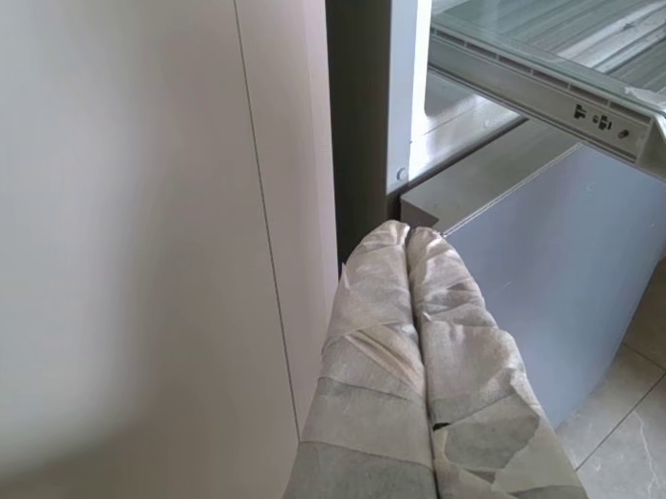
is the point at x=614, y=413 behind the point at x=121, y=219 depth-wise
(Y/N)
Y

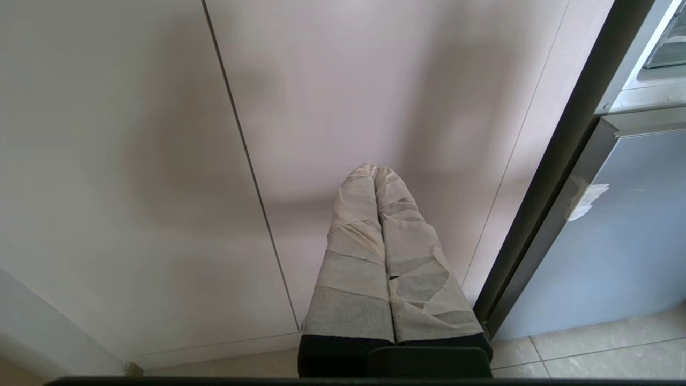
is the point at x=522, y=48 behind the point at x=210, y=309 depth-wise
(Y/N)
N

